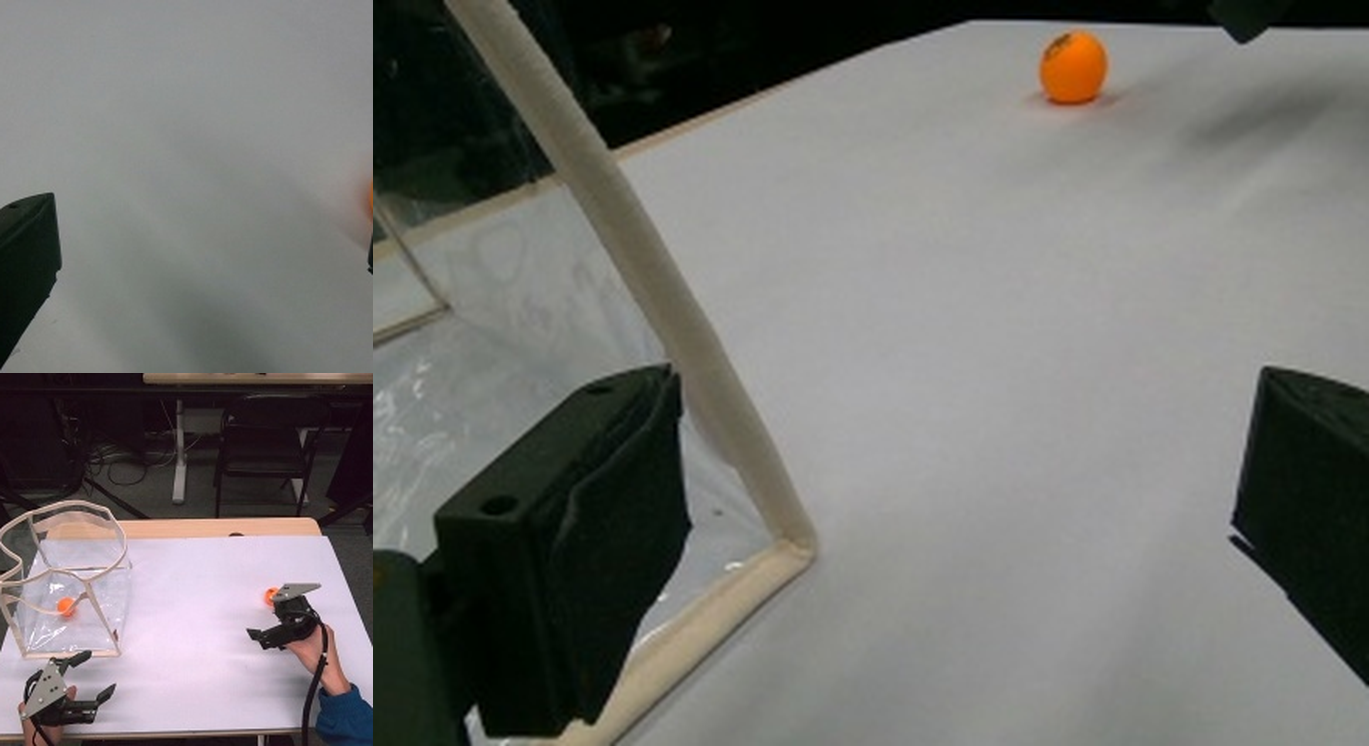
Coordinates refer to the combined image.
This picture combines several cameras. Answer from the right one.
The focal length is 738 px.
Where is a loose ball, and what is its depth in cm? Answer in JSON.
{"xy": [1072, 66], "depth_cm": 42.9}
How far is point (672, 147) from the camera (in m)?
0.480
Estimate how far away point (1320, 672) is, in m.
0.150
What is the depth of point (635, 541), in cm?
8.7
